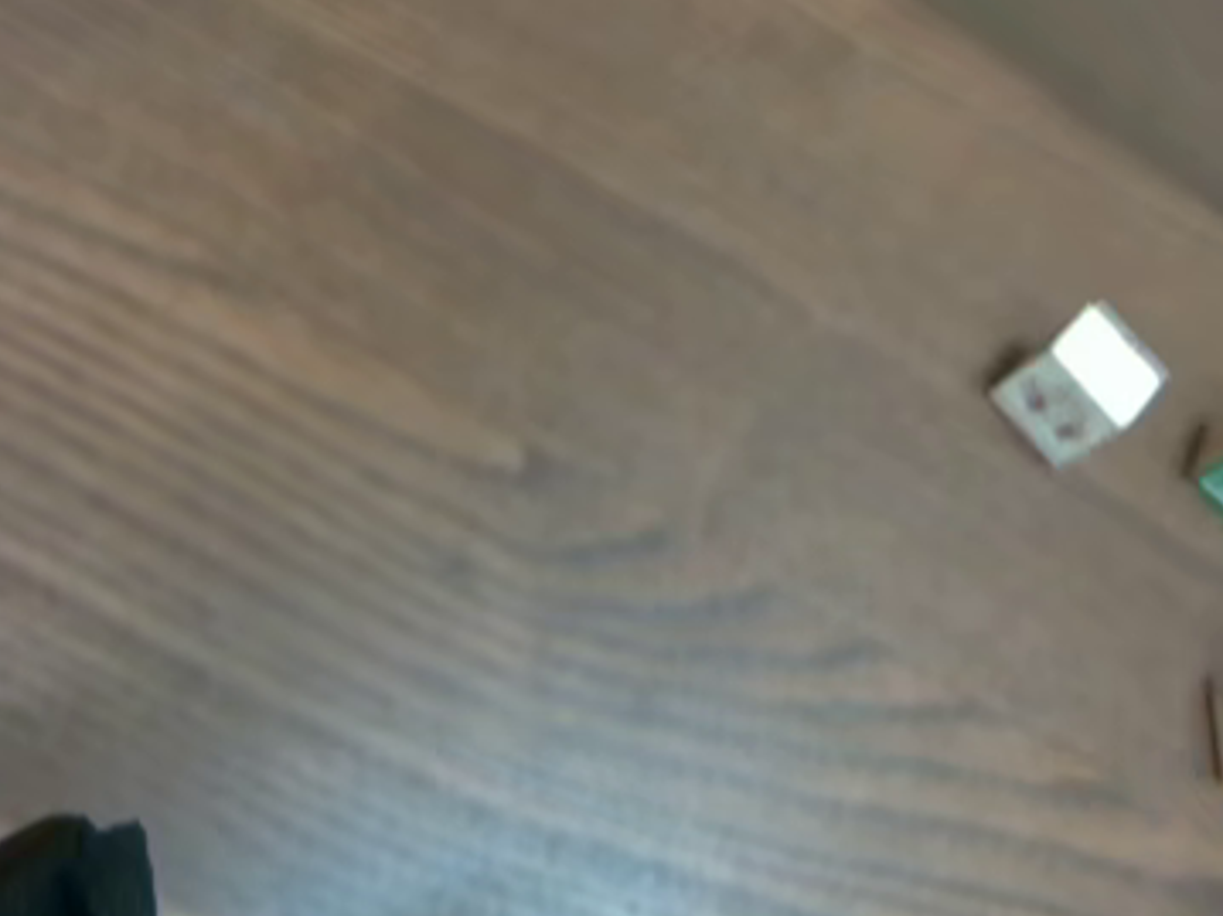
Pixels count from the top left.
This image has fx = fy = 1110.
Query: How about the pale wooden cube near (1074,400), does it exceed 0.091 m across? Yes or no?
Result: No
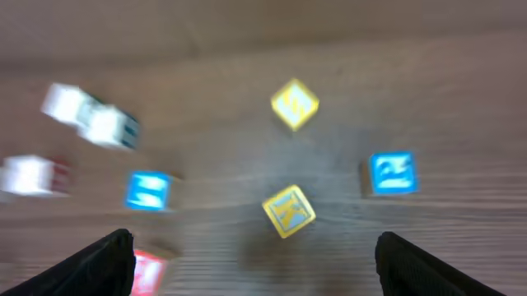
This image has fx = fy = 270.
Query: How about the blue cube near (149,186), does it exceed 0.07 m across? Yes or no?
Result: No
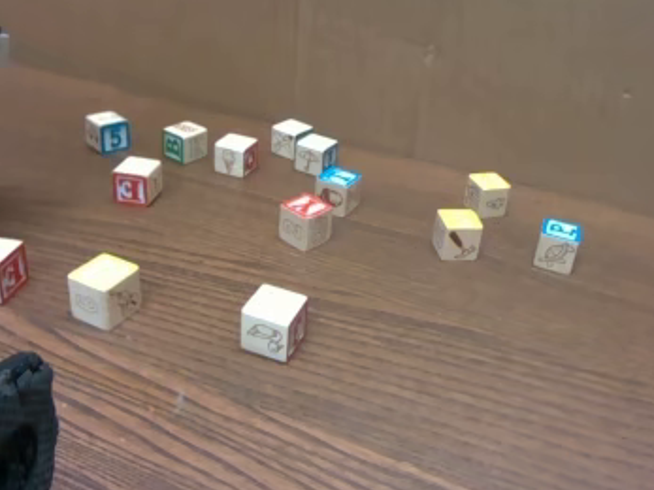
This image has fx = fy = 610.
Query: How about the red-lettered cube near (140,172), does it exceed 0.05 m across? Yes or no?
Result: No
